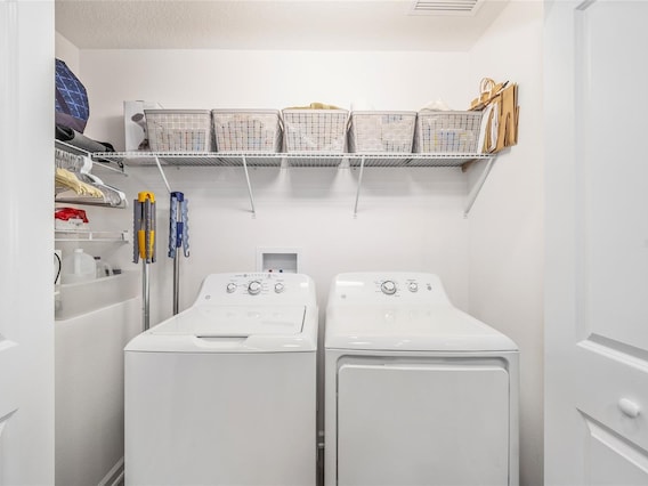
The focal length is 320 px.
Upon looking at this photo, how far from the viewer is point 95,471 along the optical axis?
1.43 m

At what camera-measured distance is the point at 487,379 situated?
3.67 feet

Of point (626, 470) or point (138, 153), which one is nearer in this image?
point (626, 470)

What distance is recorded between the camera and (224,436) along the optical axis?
110 centimetres

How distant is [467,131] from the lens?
1.70m

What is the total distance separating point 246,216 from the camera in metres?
1.99

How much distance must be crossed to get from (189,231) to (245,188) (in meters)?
0.44

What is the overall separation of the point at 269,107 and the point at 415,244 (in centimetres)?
125

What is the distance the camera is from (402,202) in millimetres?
2008

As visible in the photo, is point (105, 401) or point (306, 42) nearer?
point (105, 401)

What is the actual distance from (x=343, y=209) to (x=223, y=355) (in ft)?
3.87

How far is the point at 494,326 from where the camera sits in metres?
1.73

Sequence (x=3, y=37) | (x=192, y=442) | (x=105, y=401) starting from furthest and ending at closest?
(x=105, y=401)
(x=192, y=442)
(x=3, y=37)

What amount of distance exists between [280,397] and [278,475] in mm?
271

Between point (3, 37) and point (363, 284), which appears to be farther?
point (363, 284)

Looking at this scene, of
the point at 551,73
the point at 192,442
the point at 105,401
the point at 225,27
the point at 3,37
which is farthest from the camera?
the point at 225,27

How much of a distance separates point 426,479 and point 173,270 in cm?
162

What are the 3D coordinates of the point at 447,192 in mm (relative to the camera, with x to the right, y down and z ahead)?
(782, -321, 2015)

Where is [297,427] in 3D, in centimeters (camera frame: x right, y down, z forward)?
(-9, 65, 112)

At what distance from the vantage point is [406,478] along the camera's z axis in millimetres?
1118

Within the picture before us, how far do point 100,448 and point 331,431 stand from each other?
3.77 ft

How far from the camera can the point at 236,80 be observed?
197 centimetres

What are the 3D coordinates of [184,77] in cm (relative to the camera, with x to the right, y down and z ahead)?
(-87, -103, 197)
